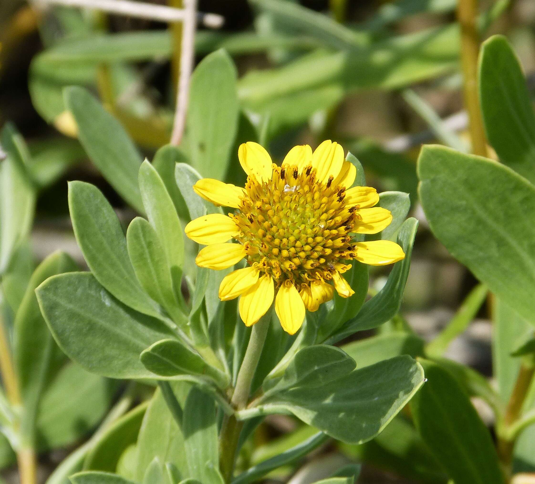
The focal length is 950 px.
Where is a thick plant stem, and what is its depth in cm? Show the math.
Location: (251, 362)
Opposite edges: (236, 408), (269, 309)
Size in the image = √((269 - 236)² + (408 - 309)²) = 104 px
Actual size ≈ 1.3 cm
Distance = focal length × actual size / size in the image = 950 × 1.3 / 104 = 11.9 cm
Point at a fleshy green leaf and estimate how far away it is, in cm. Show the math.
Location: (36, 340)
Opposite edges: (26, 437), (50, 255)
Size in the image = √((50 - 26)² + (437 - 255)²) = 184 px
Actual size ≈ 3.0 cm
Distance = focal length × actual size / size in the image = 950 × 3.0 / 184 = 15.5 cm
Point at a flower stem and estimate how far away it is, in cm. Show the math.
Location: (241, 397)
Opposite edges: (224, 479), (267, 310)
Size in the image = √((267 - 224)² + (479 - 310)²) = 174 px
Actual size ≈ 2.3 cm
Distance = focal length × actual size / size in the image = 950 × 2.3 / 174 = 12.6 cm
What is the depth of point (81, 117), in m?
0.154
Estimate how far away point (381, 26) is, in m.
0.231
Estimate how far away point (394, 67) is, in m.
0.209
